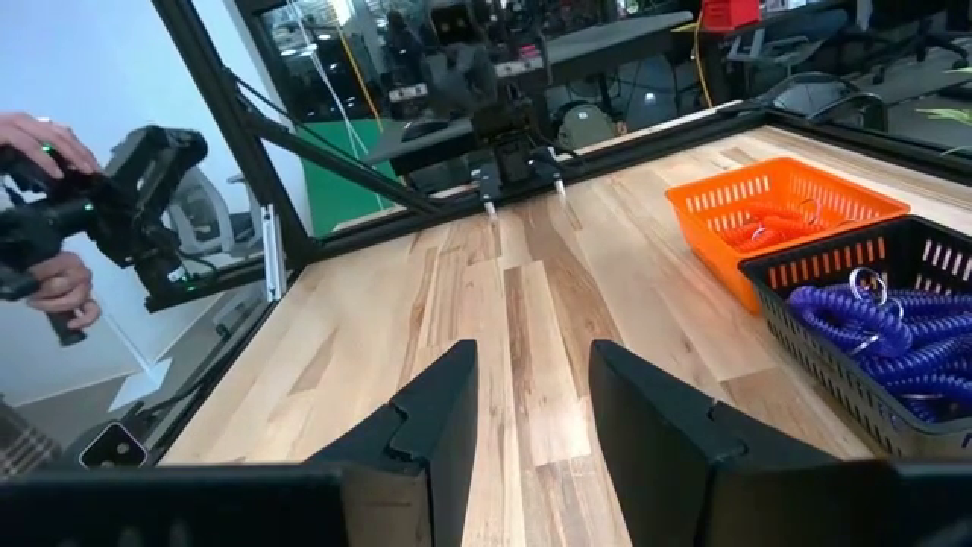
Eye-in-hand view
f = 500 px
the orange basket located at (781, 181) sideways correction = right by 9.6 inches
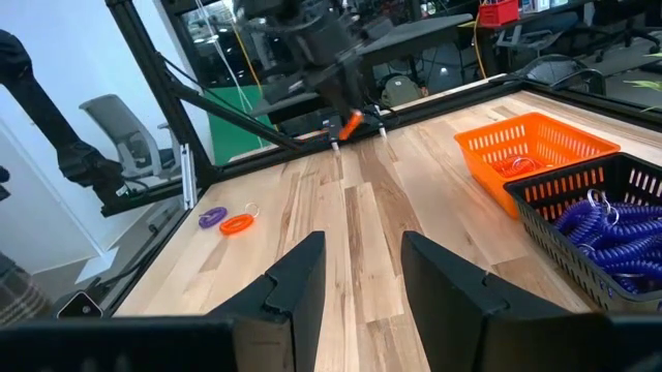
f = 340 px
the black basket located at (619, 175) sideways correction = right by 9.8 inches
